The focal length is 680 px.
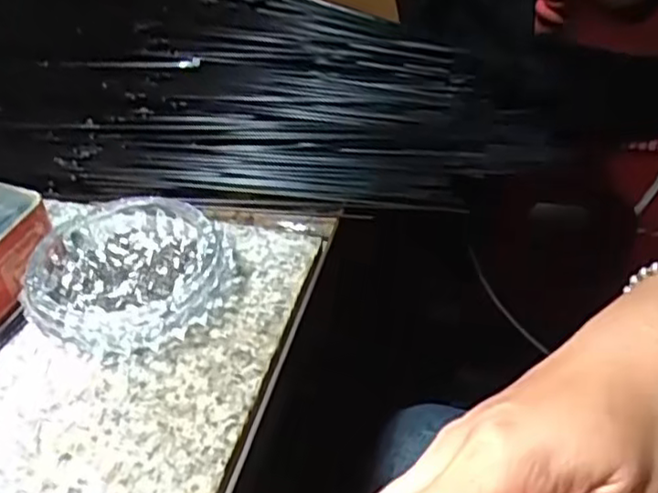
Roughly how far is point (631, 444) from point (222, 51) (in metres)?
0.558

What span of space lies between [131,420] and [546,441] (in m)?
0.242

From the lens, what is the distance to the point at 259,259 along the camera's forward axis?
466mm

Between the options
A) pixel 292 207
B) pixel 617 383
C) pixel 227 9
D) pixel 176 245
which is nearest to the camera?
pixel 617 383

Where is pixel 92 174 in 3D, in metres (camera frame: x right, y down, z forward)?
(-0.193, -0.059, 0.558)

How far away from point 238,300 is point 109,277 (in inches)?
3.42

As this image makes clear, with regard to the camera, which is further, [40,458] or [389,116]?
[389,116]

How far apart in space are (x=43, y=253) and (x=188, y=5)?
37.8 cm

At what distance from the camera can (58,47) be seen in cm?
65.4

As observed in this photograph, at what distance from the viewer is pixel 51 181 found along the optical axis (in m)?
0.547

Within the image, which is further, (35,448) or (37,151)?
(37,151)

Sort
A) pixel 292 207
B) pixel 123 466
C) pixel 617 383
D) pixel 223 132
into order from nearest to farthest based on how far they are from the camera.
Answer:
pixel 617 383 → pixel 123 466 → pixel 292 207 → pixel 223 132

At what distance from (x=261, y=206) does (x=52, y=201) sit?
0.534 ft

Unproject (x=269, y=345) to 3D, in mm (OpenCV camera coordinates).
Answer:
(-35, 59, 404)

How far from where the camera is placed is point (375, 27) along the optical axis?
0.698m

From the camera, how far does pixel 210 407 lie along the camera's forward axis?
1.220 ft

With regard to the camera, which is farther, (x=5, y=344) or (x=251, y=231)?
(x=251, y=231)

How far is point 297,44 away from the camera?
26.59 inches

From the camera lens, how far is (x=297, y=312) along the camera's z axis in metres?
0.439

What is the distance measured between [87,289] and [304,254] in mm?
143

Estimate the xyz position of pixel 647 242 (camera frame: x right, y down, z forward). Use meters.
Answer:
(0.619, -0.008, 1.327)

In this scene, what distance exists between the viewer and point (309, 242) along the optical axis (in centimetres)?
47.9

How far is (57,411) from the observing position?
1.230 feet
